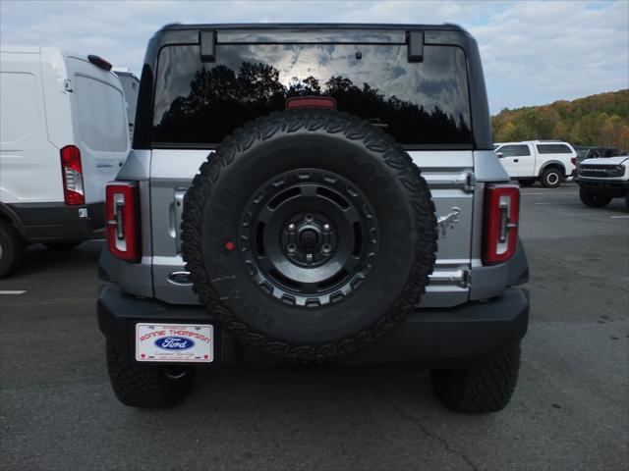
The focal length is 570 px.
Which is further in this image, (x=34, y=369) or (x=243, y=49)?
(x=34, y=369)

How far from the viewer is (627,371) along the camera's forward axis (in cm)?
371

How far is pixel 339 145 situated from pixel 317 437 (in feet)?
4.89

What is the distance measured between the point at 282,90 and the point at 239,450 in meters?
1.68

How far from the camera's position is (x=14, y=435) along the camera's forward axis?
277 centimetres

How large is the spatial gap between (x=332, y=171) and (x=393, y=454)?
138 cm

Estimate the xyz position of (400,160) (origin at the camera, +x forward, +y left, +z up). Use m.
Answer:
(2.13, -0.32, 0.28)

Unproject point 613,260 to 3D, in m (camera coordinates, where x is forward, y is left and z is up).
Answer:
(7.57, -4.00, -0.33)

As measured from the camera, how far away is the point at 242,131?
85.0 inches

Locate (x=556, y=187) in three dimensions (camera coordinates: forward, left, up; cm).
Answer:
(2236, -956, 188)

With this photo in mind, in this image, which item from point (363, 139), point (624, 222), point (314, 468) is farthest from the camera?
point (624, 222)

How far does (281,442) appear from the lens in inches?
107

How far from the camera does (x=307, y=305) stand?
86.2 inches

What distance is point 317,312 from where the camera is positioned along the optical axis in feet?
7.14

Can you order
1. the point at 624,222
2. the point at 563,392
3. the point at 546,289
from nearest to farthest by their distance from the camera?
the point at 563,392 < the point at 546,289 < the point at 624,222

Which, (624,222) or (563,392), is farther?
(624,222)

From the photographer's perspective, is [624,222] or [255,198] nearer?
[255,198]

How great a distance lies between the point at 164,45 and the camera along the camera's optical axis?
99.3 inches

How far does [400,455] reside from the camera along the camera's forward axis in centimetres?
261

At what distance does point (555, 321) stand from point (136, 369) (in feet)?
11.5

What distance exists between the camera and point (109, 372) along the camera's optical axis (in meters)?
2.85

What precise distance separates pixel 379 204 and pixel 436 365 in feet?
2.61

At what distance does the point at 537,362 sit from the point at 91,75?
5.51 metres
